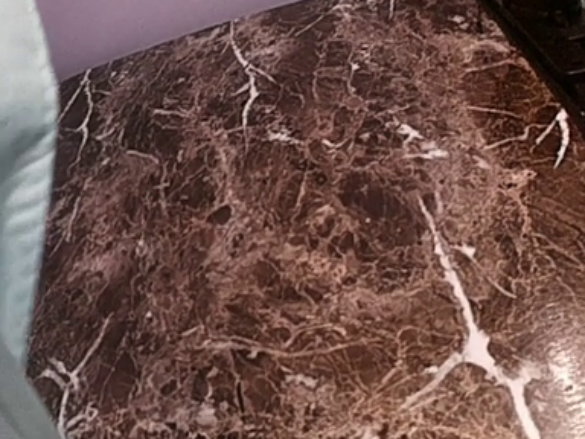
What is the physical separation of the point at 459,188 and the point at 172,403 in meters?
0.20

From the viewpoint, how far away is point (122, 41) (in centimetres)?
60.6

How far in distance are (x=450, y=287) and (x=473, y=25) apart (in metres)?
0.26

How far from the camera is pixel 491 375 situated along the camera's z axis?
0.716 feet

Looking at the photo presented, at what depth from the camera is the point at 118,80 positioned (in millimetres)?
511

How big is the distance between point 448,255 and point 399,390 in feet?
0.26

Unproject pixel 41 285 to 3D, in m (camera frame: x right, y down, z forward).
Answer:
(-0.173, 0.045, 0.330)

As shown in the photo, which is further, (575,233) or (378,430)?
(575,233)

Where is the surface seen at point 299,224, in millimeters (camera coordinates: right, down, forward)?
(4, 3, 308)

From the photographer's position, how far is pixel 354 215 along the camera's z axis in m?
0.30

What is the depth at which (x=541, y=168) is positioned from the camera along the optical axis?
0.949 ft

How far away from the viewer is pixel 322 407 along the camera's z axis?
22.9 centimetres

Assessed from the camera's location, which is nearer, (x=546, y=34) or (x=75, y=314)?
(x=75, y=314)

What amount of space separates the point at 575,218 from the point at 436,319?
10.0 cm

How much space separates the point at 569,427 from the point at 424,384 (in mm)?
70

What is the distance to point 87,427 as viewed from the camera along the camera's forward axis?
0.811ft

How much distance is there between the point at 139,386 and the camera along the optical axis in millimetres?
259

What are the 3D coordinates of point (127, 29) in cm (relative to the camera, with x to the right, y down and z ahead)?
(-19.8, -23.7, 59.4)

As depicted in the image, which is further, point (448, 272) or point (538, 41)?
point (538, 41)

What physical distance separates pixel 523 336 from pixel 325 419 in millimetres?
100

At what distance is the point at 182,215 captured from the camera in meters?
0.34

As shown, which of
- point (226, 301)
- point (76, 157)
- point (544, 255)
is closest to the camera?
point (544, 255)

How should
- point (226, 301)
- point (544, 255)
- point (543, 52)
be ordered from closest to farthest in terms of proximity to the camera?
point (544, 255), point (226, 301), point (543, 52)
